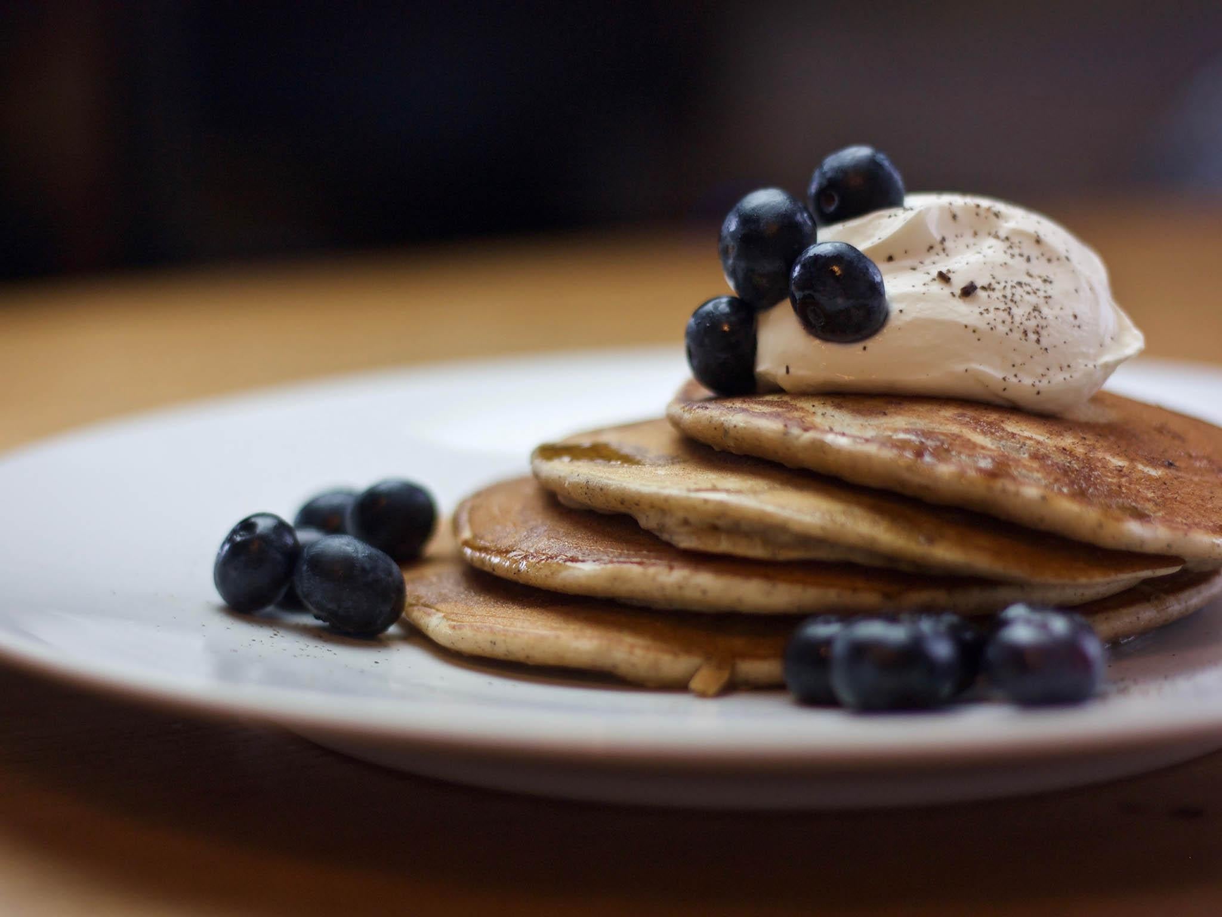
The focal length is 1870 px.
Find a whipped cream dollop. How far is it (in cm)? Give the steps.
Pixel: (964, 311)
Edge pixels: (759, 322), (1114, 303)
Apparent size = sqrt((1114 - 759)^2 + (322 - 303)^2) = 356 px
True size: about 5.3 cm
Distance from the camera = focal length * true size / apparent size = 1870 * 5.3 / 356 = 27.8 cm
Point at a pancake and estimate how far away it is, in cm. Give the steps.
Pixel: (704, 581)
Edge pixels: (454, 532), (1134, 581)
Apparent size = sqrt((1134 - 454)^2 + (581 - 532)^2) = 682 px
True size: about 9.1 cm
Distance from the camera = focal length * true size / apparent size = 1870 * 9.1 / 682 = 25.0 cm
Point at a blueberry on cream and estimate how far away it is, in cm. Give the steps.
Pixel: (764, 245)
Edge pixels: (747, 302), (780, 188)
Apparent size = sqrt((780 - 747)^2 + (302 - 188)^2) = 119 px
True size: about 1.7 cm
Distance from the camera = focal length * true size / apparent size = 1870 * 1.7 / 119 = 26.7 cm
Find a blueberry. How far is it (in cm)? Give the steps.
Pixel: (894, 664)
Edge pixels: (832, 664), (959, 664)
Apparent size = 959 - 832 = 127 px
True size: about 1.5 cm
Distance from the camera = focal length * true size / apparent size = 1870 * 1.5 / 127 = 22.1 cm
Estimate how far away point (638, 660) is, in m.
0.242
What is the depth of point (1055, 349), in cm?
27.4
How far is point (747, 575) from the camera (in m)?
0.244
